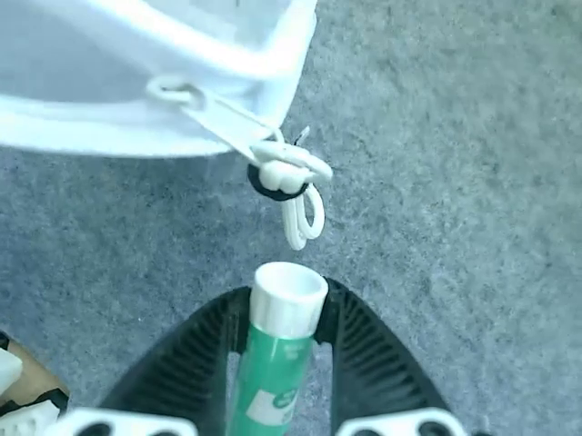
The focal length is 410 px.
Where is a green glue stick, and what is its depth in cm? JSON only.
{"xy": [287, 294], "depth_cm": 11.6}
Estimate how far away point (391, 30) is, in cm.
25.8
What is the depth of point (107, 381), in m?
0.25
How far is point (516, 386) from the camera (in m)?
0.25
